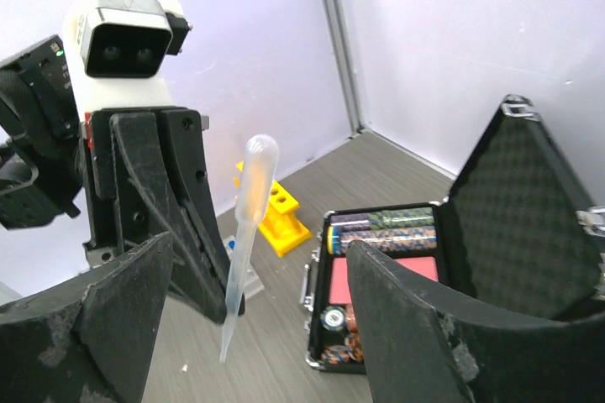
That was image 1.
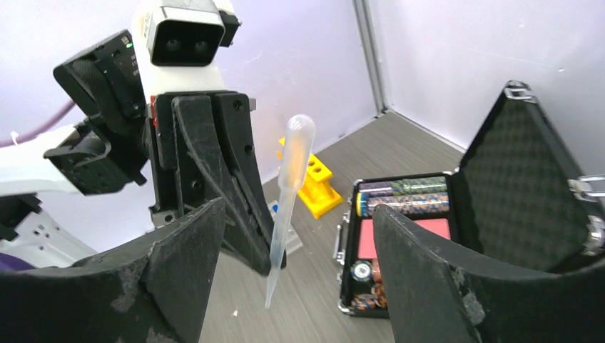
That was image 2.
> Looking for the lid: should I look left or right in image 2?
right
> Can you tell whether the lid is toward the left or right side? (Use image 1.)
right
